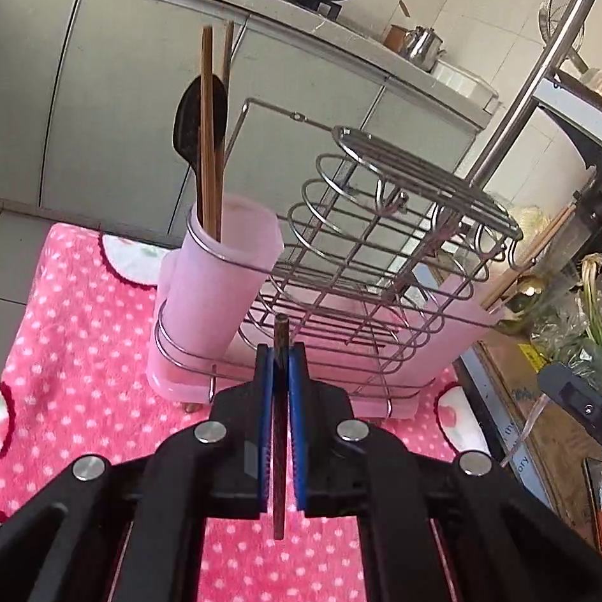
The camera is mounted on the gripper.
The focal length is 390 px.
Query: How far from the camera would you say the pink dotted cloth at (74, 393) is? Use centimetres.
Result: 26.6 centimetres
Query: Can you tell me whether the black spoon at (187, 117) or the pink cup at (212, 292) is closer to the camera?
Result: the black spoon
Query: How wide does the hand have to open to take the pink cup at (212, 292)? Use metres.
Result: 0.055 metres
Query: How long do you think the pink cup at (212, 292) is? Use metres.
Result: 0.117 metres
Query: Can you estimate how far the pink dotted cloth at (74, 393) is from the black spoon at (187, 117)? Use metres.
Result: 0.224 metres
